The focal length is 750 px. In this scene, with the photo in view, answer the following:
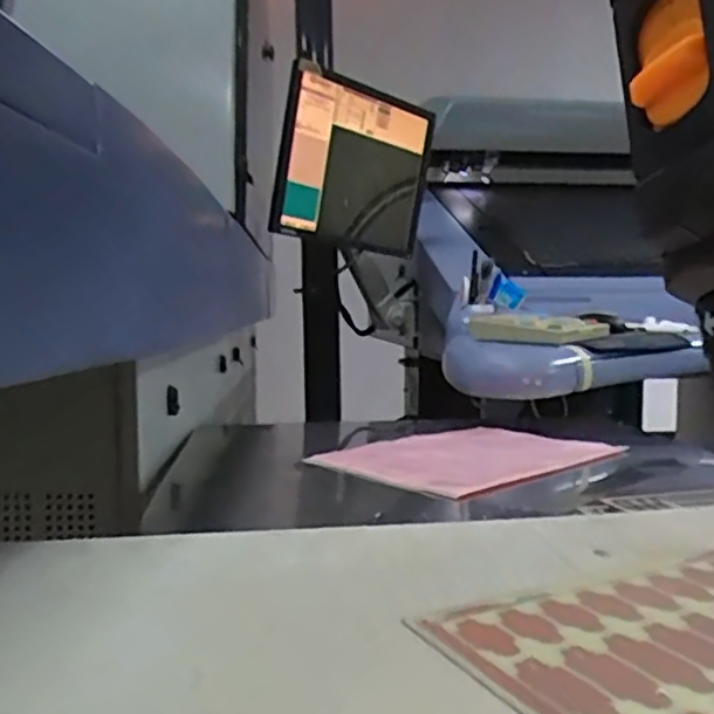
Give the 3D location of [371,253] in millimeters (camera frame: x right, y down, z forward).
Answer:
(31, -216, 1575)

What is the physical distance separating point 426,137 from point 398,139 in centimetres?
10.2

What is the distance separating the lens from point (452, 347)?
122.6cm

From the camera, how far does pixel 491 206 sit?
2.021m

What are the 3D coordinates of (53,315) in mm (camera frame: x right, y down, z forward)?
(-357, -49, 886)

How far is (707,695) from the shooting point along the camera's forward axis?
18.5 cm

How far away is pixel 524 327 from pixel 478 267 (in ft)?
0.626

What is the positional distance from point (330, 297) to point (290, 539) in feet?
5.929

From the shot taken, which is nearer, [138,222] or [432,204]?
[138,222]

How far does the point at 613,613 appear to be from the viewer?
0.766 ft

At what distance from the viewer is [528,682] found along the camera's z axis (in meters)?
0.194

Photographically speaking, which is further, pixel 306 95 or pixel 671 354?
pixel 306 95

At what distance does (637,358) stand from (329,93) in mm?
732

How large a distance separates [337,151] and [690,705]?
1352 mm

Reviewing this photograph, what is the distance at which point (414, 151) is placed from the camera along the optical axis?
157.3 centimetres

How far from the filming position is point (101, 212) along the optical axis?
77.6 cm

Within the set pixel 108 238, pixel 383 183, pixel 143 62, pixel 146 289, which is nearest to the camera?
pixel 143 62

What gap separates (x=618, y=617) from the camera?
231mm

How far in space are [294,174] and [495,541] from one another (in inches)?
44.31

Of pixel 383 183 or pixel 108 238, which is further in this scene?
pixel 383 183

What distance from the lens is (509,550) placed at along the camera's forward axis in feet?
0.985

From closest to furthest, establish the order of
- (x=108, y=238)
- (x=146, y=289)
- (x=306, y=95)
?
(x=108, y=238), (x=146, y=289), (x=306, y=95)

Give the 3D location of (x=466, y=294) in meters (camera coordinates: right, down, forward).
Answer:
(0.186, -0.106, 1.283)
